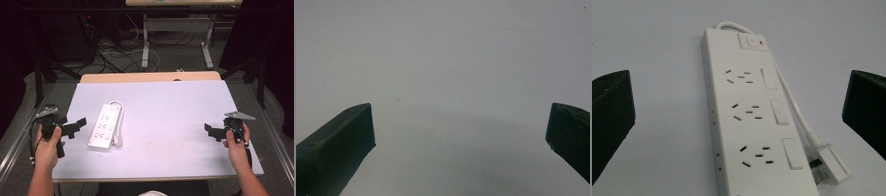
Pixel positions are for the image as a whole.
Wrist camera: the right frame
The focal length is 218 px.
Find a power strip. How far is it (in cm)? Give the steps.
Position in the image: (752, 116)
Edges: (710, 118), (789, 107)
Size in pixels = sqrt((789 - 710)^2 + (118 - 107)^2) = 80 px
Real size ≈ 8.9 cm
Depth = focal length * real size / size in pixels = 218 * 8.9 / 80 = 24.3 cm
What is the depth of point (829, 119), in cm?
28.3
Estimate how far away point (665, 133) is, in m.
0.209
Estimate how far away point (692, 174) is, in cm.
19.5
